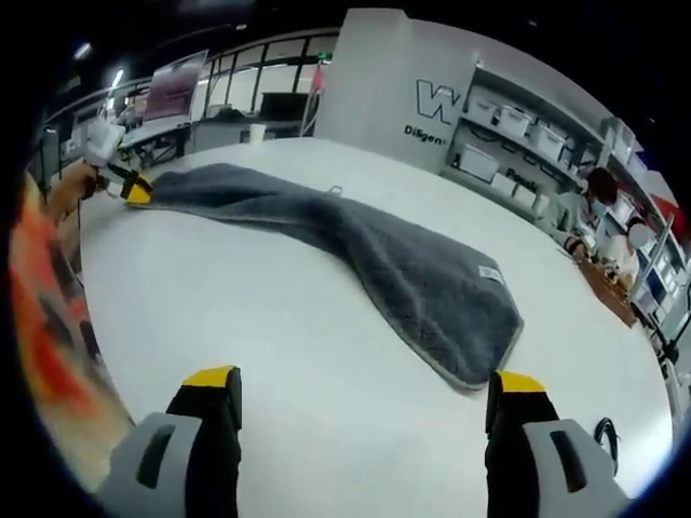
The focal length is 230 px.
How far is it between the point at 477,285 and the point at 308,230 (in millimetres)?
251

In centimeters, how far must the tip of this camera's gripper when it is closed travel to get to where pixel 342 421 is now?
5.9

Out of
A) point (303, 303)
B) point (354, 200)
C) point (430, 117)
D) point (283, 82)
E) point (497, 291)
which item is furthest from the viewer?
point (283, 82)

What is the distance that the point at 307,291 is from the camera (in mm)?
232

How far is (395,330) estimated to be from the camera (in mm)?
217

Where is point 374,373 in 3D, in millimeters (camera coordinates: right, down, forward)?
(15, 88, 176)

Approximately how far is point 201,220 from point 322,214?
194 millimetres

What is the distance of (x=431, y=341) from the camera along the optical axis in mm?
202

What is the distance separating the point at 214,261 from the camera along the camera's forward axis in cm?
23.2

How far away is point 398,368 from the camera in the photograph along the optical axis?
0.604ft

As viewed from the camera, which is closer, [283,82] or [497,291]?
[497,291]

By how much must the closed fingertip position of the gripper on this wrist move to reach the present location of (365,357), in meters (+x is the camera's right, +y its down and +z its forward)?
(-0.003, 0.021, 0.059)

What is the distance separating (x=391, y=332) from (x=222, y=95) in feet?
19.680

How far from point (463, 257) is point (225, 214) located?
386 millimetres

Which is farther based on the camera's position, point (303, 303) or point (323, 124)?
point (323, 124)

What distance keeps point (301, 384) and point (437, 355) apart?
125 millimetres

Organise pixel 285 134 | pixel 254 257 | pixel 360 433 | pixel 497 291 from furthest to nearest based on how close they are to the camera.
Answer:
pixel 285 134
pixel 497 291
pixel 254 257
pixel 360 433

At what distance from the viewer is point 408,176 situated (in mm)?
786

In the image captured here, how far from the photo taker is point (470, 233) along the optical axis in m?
0.475

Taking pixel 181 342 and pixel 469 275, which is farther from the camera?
pixel 469 275

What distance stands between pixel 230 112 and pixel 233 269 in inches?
120.49

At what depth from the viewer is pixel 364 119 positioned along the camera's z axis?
93.30 inches

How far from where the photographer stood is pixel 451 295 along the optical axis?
26.2 centimetres

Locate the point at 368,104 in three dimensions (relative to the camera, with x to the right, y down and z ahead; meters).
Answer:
(0.156, -1.993, 2.245)

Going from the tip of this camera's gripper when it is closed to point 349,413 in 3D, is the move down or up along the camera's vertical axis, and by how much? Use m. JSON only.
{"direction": "down", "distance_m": 0.051}

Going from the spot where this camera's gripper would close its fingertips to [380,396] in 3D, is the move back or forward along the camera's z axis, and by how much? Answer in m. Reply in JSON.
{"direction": "forward", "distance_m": 0.032}

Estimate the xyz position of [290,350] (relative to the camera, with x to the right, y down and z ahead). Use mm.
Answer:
(-54, 67, 176)
